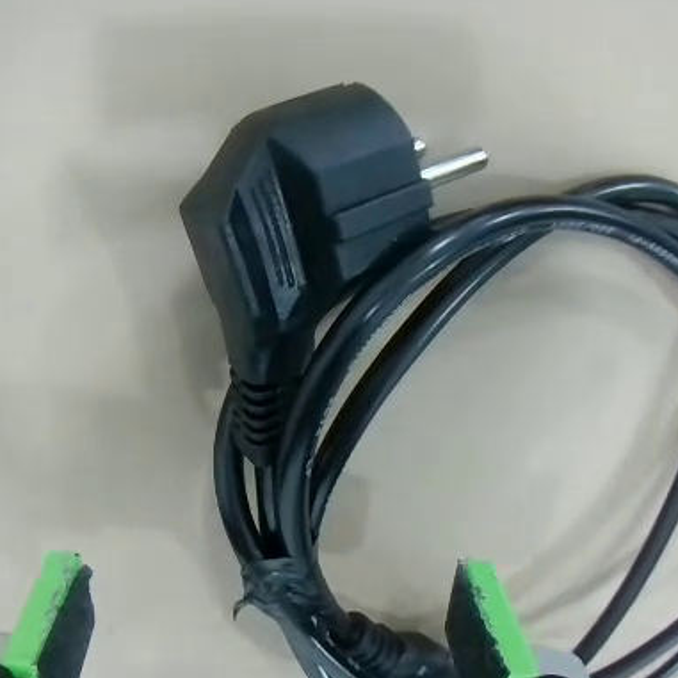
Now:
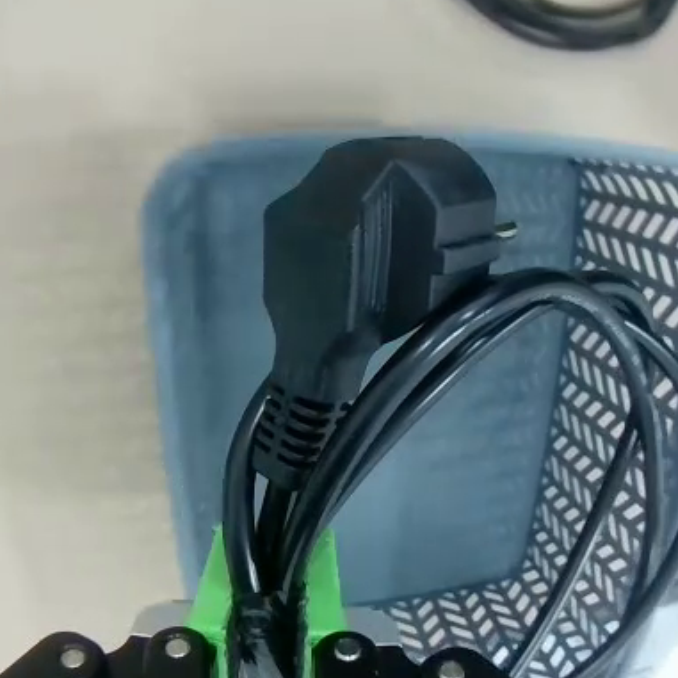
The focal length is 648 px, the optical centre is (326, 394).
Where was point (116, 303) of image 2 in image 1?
out of view
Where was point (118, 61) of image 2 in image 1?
out of view
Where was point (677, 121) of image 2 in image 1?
out of view
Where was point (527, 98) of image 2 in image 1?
out of view
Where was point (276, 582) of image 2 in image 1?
on the gripper
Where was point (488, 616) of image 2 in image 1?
out of view
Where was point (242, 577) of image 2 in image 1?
on the gripper
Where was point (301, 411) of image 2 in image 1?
on the gripper
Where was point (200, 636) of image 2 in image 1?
on the gripper
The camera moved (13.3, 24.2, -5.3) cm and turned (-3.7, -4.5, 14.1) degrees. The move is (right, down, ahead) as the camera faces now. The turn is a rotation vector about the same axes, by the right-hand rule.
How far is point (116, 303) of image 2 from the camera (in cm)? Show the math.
In image 1: out of view, so can't triangulate
Depth by eye ≈ 30.2 cm
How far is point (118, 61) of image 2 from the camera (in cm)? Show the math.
In image 1: out of view, so can't triangulate
Depth by eye ≈ 25.5 cm
